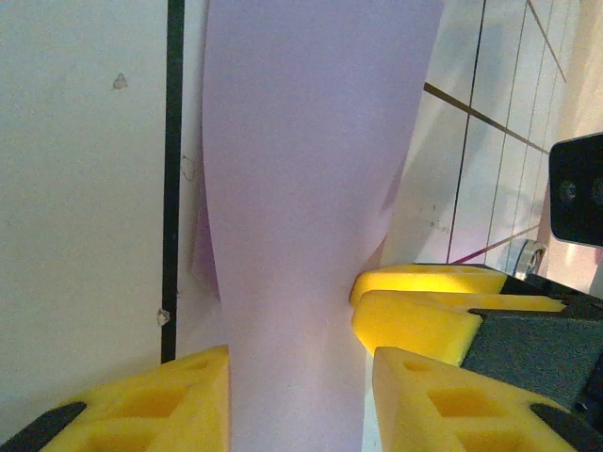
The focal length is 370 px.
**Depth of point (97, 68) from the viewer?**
6.9 centimeters

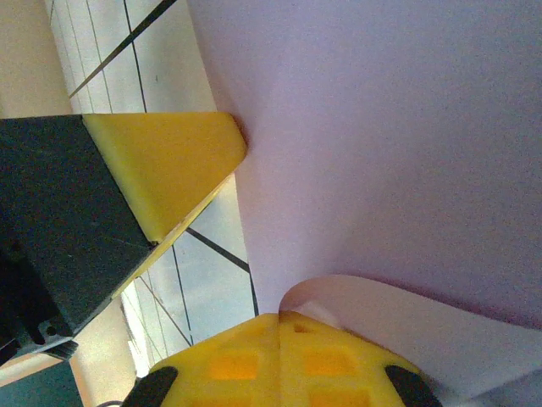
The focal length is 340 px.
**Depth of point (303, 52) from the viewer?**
7.5 centimeters

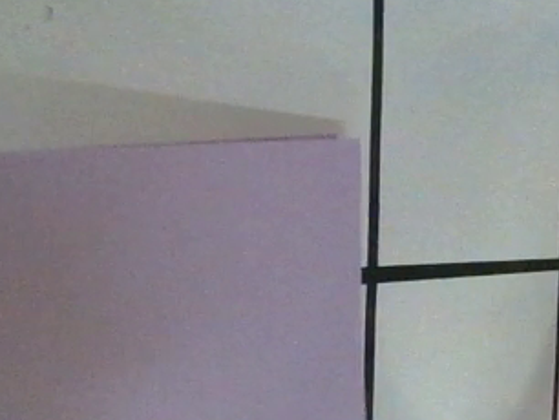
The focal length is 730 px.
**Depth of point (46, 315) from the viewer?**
11.2 centimeters

